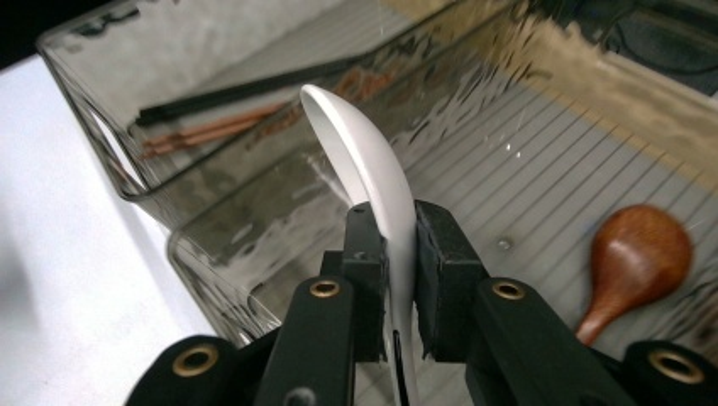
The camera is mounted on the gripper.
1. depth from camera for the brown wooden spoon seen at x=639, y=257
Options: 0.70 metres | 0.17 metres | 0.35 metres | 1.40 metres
0.17 metres
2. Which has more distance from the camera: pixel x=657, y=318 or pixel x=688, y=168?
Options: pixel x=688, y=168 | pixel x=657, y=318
pixel x=688, y=168
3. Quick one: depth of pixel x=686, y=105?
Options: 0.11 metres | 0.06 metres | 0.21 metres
0.21 metres
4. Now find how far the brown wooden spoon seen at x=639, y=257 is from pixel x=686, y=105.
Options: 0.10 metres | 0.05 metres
0.10 metres
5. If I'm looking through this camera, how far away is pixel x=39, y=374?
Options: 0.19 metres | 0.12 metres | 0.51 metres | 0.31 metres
0.19 metres
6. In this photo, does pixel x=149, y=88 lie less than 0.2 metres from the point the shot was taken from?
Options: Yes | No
No
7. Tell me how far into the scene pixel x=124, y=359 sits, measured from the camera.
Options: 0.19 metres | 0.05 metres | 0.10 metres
0.19 metres
